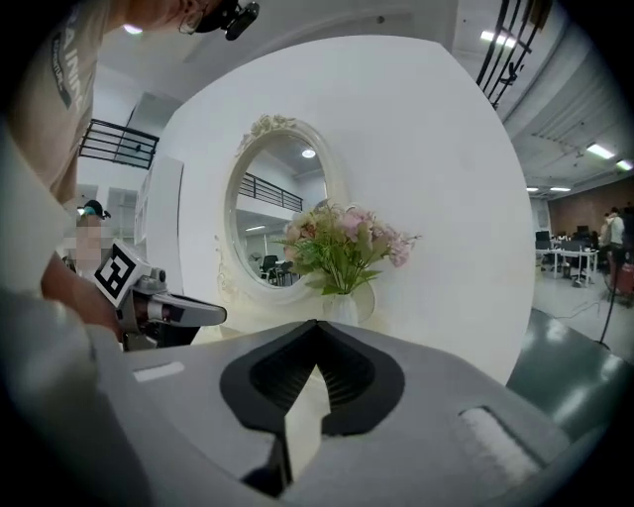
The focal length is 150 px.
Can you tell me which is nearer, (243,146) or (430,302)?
(430,302)

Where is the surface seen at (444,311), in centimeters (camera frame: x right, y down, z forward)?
(33.3, 16.1, 30.7)

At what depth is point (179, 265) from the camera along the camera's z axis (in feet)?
3.030

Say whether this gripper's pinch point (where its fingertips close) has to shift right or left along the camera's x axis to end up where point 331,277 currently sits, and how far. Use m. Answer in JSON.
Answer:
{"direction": "right", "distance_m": 0.036}

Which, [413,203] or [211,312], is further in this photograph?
[413,203]

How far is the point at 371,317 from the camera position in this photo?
37.2cm

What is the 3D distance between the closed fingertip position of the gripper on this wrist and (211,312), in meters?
0.156

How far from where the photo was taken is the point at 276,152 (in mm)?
505

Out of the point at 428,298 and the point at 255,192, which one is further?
the point at 255,192

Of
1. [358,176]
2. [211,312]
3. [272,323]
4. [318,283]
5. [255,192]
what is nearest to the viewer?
[211,312]

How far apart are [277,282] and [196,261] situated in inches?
25.01

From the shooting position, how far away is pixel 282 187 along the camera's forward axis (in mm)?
516

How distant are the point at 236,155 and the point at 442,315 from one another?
90.6cm

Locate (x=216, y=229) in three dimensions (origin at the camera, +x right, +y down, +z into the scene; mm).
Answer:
(-457, -95, 602)

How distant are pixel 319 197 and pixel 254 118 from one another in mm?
541

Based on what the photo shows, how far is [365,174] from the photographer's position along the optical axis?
0.374 meters

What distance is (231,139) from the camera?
0.595m

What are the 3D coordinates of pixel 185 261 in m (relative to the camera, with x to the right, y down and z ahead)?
(-0.955, 0.085, 0.882)

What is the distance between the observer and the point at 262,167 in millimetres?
551

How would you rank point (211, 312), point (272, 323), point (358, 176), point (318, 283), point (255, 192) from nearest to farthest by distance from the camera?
point (211, 312), point (318, 283), point (358, 176), point (272, 323), point (255, 192)

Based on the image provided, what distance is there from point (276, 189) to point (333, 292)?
0.434 m

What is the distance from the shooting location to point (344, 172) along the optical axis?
39.1 centimetres

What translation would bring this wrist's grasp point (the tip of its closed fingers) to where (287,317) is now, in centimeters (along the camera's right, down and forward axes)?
(-9.1, 17.1, 36.2)

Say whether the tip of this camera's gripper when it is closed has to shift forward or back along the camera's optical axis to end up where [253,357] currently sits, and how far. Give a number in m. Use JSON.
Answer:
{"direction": "back", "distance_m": 0.049}

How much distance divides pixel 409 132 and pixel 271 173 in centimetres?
49.2

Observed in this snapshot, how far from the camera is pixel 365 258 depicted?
0.272m

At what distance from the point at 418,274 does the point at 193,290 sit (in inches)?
47.71
